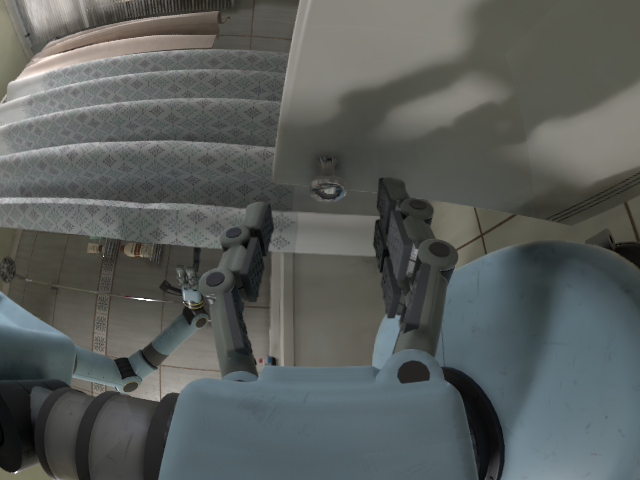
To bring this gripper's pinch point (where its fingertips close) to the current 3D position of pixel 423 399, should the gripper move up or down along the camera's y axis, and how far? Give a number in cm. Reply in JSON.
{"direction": "down", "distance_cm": 4.3}

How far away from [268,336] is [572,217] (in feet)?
4.265

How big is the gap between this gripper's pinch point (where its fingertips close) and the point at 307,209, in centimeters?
61.9

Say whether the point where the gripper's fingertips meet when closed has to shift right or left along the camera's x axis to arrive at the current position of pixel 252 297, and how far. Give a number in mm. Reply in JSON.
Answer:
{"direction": "left", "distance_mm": 31}

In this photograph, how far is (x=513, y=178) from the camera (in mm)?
165

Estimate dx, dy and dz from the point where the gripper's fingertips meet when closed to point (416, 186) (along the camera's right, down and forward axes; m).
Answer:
(0.068, -0.029, 0.042)

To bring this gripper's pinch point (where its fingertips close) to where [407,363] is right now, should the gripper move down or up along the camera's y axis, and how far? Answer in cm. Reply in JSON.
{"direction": "down", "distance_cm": 3.8}

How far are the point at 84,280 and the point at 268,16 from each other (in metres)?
1.769

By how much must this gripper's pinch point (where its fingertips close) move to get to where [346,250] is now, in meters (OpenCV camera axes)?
(0.062, 0.035, 0.516)

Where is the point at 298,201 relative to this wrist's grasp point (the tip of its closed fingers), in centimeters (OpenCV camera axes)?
(-6.2, -9.8, 61.3)

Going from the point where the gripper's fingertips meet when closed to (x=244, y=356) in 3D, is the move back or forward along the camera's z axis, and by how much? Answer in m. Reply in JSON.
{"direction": "back", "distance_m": 0.067}

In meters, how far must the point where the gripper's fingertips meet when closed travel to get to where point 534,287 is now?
0.183

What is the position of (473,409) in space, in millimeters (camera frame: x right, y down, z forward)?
(151, 167, 204)

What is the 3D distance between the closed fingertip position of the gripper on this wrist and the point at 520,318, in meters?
0.191

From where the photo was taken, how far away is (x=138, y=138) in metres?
0.697

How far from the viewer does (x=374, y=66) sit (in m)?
0.090

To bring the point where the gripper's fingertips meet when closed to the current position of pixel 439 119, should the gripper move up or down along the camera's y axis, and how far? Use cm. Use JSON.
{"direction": "up", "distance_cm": 5.0}

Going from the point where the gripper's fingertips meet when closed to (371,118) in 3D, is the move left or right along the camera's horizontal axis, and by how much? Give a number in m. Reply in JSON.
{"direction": "right", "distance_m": 0.023}

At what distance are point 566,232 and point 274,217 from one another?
591mm

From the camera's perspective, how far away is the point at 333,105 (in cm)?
11.3
